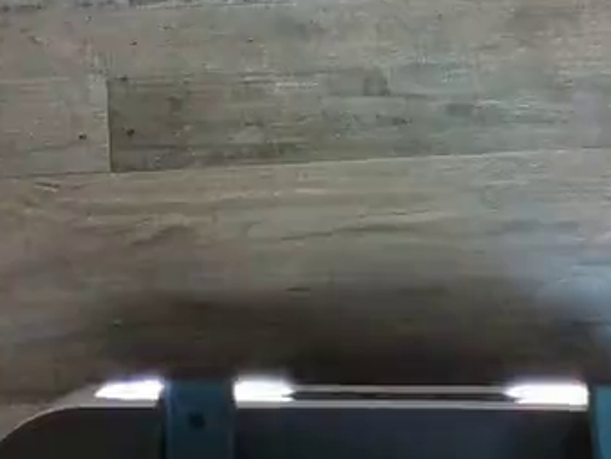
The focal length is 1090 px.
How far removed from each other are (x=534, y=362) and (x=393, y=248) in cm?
15.5

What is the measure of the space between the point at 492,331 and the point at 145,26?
15.81 inches

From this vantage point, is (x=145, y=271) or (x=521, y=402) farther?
(x=145, y=271)

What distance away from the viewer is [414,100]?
3.088 ft

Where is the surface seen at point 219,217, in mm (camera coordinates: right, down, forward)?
(-75, -10, 947)

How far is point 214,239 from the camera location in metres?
0.948

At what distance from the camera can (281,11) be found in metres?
0.945

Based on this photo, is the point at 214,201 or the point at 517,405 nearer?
the point at 517,405

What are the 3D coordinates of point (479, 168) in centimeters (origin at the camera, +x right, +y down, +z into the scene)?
(15.1, -5.2, 94.0)

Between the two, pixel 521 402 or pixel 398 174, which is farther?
pixel 398 174

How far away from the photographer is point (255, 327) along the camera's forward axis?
947mm

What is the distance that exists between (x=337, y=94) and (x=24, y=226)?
0.295 meters

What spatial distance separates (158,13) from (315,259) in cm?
25.5

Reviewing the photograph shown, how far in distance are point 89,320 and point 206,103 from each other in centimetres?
21.4

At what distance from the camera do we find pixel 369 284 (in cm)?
94.3

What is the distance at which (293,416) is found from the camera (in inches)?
24.68

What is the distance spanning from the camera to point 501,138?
0.940 meters

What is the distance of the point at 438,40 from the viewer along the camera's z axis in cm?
94.1

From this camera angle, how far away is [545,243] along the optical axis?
93.9 centimetres

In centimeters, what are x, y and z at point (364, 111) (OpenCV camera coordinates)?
(5.1, -10.3, 94.2)

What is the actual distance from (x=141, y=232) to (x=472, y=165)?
0.293 metres
